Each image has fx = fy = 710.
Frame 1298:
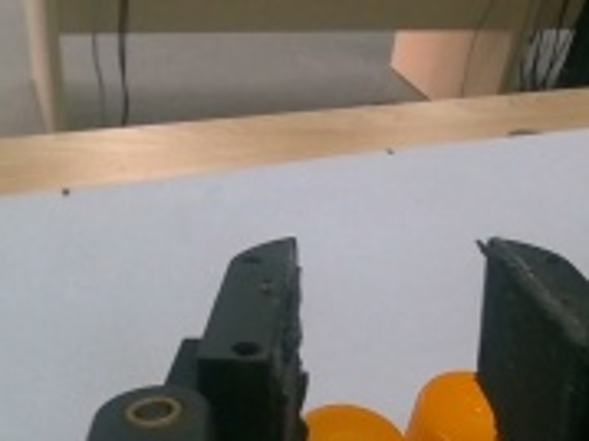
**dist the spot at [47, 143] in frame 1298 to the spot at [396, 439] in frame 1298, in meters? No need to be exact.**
~0.40 metres

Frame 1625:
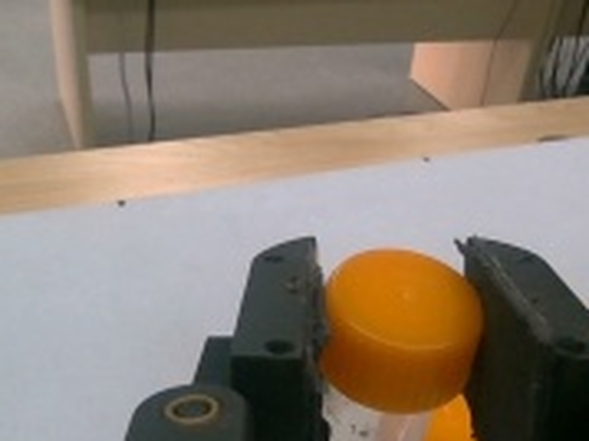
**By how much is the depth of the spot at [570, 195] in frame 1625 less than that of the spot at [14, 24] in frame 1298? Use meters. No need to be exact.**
2.01 metres

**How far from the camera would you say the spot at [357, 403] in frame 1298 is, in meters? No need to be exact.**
~0.28 metres

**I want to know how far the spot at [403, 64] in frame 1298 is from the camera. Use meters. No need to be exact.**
~2.41 metres

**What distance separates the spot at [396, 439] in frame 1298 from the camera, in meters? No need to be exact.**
~0.10 metres

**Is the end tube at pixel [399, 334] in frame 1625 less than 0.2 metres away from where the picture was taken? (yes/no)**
yes

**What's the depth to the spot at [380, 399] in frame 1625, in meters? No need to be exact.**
~0.10 metres

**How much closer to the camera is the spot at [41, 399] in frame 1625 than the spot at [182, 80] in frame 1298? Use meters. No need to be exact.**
1.89 metres

